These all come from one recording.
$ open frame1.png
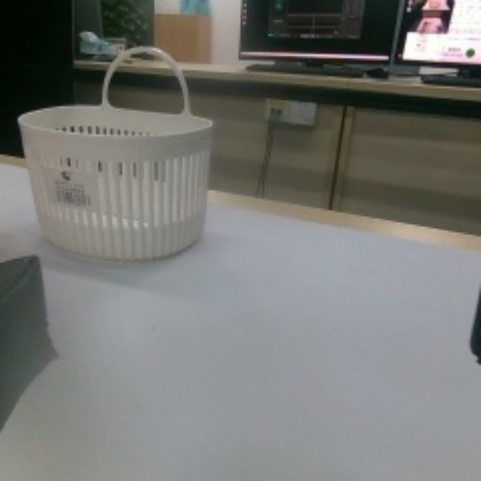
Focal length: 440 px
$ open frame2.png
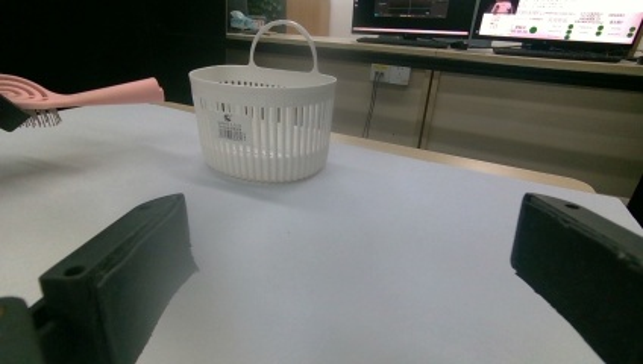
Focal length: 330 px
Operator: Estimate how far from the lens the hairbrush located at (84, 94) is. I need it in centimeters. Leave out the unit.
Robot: 34.5
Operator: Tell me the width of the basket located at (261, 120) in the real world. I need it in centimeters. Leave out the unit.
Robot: 14.4
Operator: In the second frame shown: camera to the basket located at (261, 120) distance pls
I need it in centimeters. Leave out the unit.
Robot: 31.1
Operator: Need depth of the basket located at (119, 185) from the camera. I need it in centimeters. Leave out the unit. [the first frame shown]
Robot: 31.2
